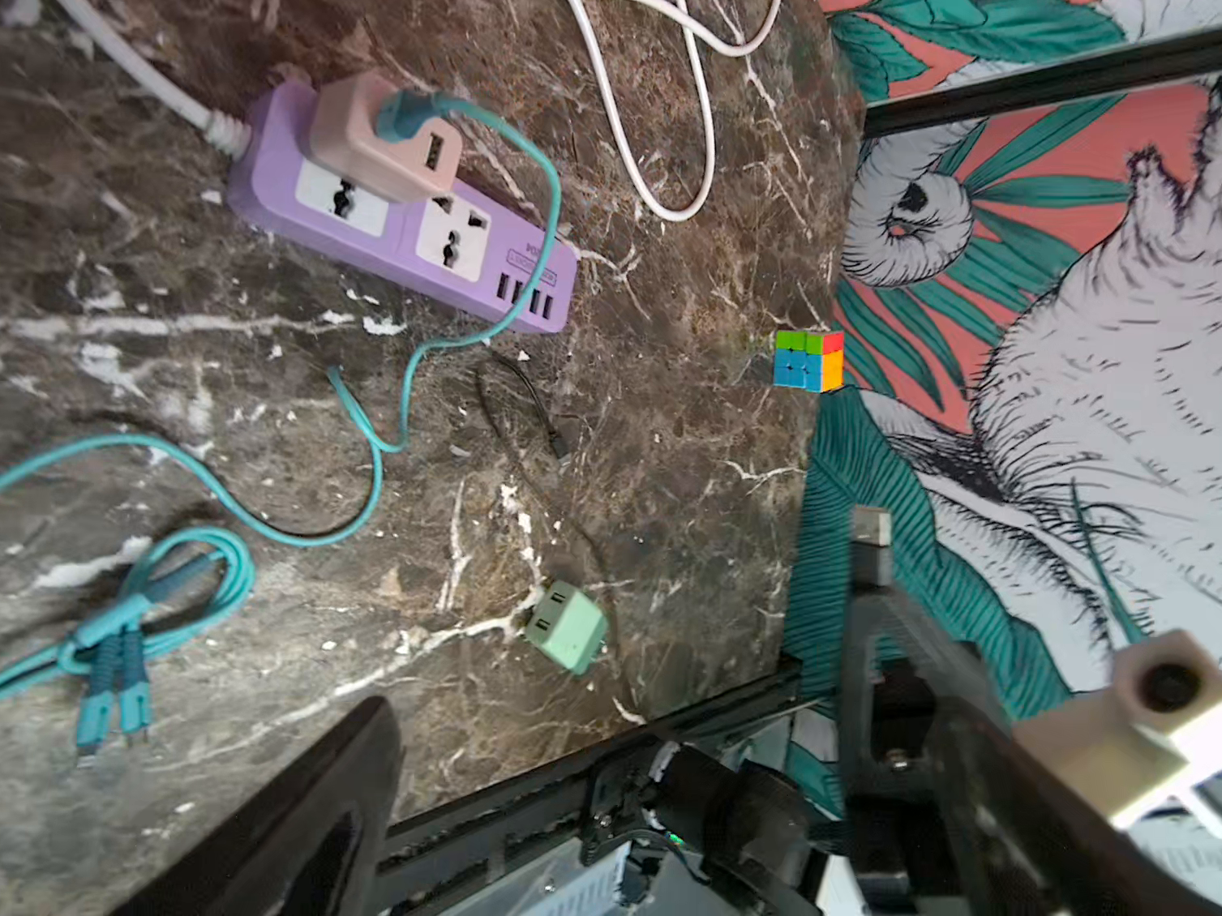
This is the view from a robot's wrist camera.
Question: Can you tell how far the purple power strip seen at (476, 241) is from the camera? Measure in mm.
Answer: I'd estimate 270 mm.

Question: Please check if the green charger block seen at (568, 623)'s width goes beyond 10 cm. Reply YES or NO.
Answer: NO

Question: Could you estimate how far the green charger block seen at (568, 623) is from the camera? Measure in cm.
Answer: The camera is 35.3 cm from the green charger block seen at (568, 623).

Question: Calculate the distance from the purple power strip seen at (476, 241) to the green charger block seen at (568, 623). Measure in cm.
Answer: roughly 22.4 cm

